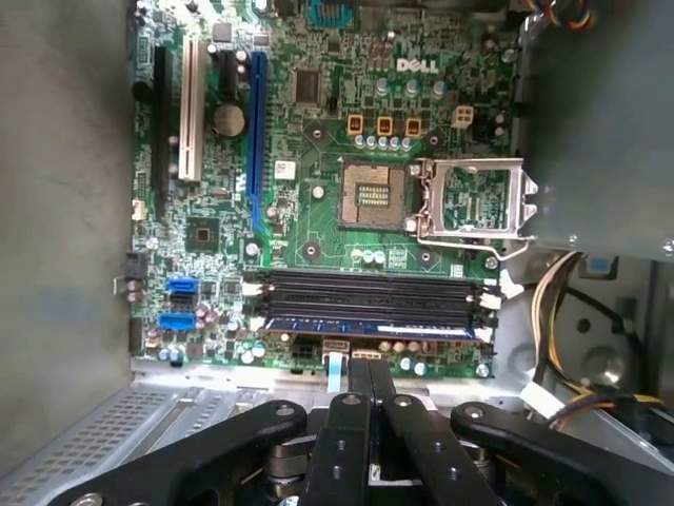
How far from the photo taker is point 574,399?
24.3cm

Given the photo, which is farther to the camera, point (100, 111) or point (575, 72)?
point (100, 111)

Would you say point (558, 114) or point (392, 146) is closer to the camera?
point (558, 114)

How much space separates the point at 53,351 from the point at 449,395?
23.9 centimetres

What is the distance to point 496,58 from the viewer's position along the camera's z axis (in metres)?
0.261

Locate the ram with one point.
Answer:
[369,328]

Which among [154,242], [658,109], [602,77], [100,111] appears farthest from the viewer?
[154,242]

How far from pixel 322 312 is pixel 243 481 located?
0.569ft

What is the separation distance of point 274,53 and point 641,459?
30.2 cm

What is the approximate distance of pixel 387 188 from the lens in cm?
26.7

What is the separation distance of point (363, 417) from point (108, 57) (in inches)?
10.08

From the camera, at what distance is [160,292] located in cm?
27.7

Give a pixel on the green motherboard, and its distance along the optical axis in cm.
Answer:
(306,226), 27.1 cm

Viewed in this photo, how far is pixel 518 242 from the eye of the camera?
0.912 ft

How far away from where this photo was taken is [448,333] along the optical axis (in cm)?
25.7

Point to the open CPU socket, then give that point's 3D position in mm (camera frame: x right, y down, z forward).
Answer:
[371, 194], at (21, -41, 268)

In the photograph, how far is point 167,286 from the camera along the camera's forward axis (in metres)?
0.273

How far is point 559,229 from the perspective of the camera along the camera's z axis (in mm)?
216

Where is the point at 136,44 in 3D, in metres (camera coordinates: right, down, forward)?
(-0.129, -0.136, 0.264)

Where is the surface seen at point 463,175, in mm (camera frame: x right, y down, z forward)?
(81, -53, 267)
